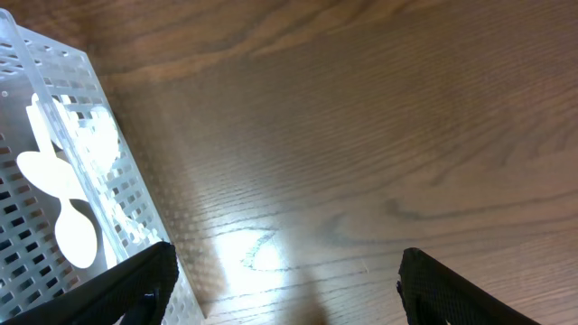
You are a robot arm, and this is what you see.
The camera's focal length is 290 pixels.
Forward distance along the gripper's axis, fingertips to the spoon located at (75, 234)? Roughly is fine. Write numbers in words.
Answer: Seventeen centimetres
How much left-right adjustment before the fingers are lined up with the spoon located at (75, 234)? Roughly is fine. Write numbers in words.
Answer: Left by twenty-two centimetres
